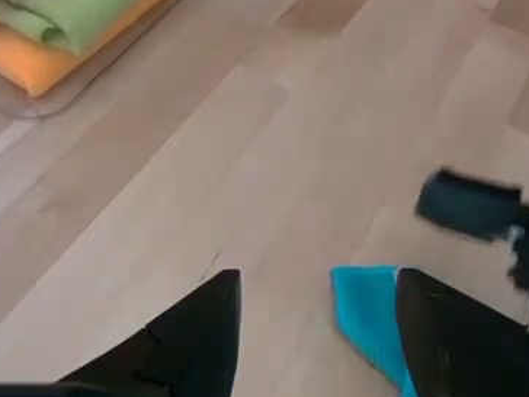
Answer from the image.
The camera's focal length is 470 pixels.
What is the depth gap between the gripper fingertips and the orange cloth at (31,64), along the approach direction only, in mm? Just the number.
219
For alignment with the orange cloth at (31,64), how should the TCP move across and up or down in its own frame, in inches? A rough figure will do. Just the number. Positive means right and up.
(-7, 2)
